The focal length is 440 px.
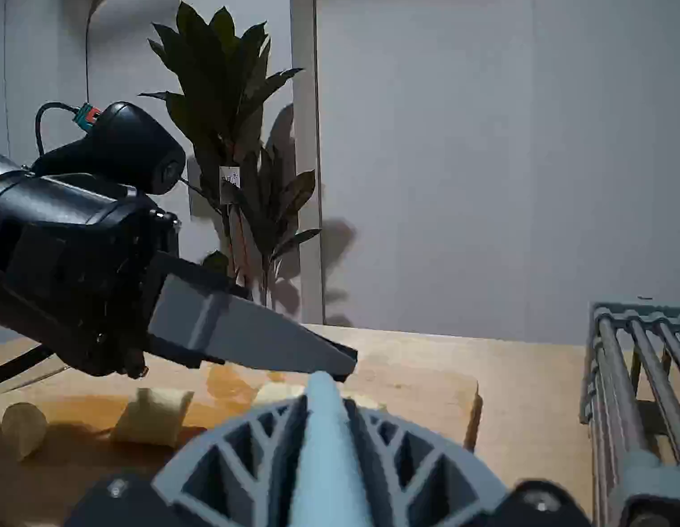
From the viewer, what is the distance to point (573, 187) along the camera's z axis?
4.094ft

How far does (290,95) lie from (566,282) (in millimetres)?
1099

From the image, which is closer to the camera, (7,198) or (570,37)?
(7,198)

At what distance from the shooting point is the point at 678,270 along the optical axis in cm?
116.2

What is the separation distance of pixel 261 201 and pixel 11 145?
1671 mm

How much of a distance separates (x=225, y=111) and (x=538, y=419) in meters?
1.381

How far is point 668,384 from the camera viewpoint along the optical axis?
0.166m

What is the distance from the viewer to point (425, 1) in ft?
4.945

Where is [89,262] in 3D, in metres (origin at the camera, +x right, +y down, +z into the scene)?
(-0.089, -0.001, 0.150)

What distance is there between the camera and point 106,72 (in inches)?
81.99

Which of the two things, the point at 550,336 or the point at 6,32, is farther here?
the point at 6,32

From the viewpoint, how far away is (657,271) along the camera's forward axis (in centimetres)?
118.5

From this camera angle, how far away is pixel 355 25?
5.289 ft

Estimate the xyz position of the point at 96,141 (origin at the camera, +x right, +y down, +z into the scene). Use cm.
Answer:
(-11.1, -5.7, 19.2)

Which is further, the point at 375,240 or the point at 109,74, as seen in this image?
the point at 109,74

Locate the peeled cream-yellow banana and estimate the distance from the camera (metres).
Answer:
(151,416), 0.250 metres

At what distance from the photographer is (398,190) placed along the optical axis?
5.389 feet

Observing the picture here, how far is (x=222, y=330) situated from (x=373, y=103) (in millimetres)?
1599
